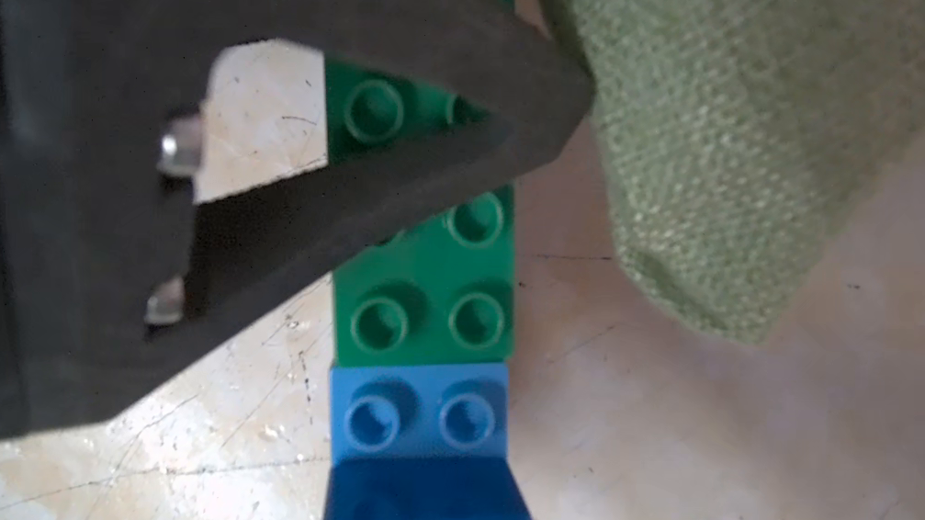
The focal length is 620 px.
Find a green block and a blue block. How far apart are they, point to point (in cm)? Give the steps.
Green block: pixel (423, 291), depth ≈ 10.9 cm
Blue block: pixel (399, 410), depth ≈ 11.0 cm
Gap in the image plane ≈ 2.0 cm
Depth gap = 11.0 − 10.9 = 0.1 cm
Distance = √(gap in the image plane² + depth gap²) = √(2.0² + 0.1²) = 2.0 cm
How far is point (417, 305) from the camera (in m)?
0.11
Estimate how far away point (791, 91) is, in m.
0.08
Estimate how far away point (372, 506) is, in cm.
9.6
